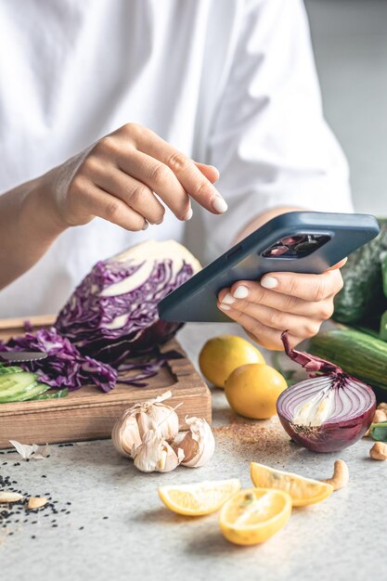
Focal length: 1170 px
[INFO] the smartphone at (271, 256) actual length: 6 inches.
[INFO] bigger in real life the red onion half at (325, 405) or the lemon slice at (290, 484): The red onion half.
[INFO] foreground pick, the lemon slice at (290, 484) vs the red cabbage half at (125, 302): The lemon slice.
